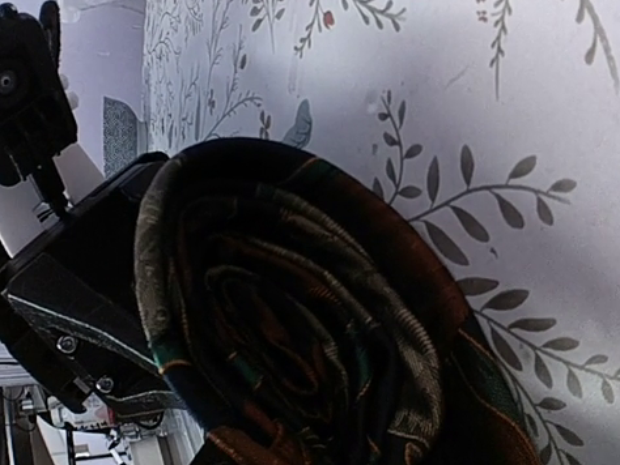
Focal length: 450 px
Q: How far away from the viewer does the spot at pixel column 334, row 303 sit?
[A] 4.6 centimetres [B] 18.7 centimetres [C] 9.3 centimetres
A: [C] 9.3 centimetres
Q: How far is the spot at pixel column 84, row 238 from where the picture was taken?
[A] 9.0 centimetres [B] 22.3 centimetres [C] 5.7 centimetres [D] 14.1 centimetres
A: [D] 14.1 centimetres
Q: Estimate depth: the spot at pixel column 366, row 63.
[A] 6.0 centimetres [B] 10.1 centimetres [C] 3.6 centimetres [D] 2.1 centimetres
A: [B] 10.1 centimetres
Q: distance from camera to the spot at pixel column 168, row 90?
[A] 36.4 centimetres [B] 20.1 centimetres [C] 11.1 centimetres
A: [A] 36.4 centimetres
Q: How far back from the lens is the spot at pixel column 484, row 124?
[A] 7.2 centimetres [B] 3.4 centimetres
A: [A] 7.2 centimetres
